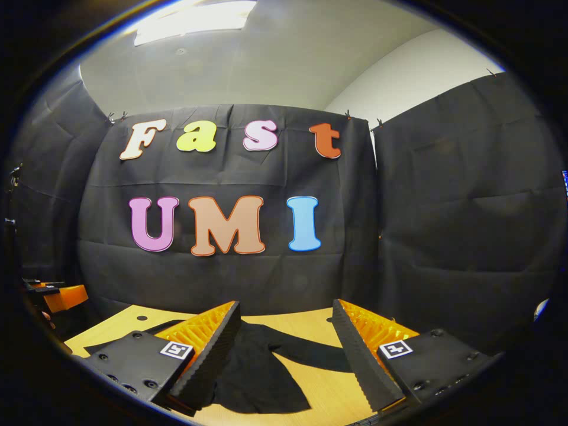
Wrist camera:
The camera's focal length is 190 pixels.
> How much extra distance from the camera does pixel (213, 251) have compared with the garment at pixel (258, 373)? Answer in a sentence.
Along the depth axis, pixel (213, 251) lies beyond the garment at pixel (258, 373) by 504 mm.
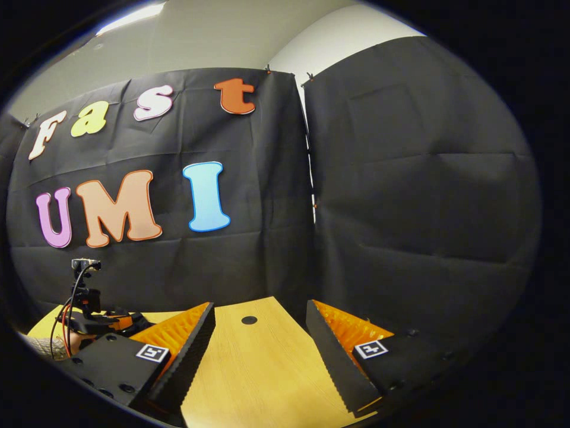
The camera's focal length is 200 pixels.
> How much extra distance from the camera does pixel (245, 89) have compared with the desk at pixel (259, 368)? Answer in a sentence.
Along the depth axis, pixel (245, 89) lies beyond the desk at pixel (259, 368) by 490 mm.
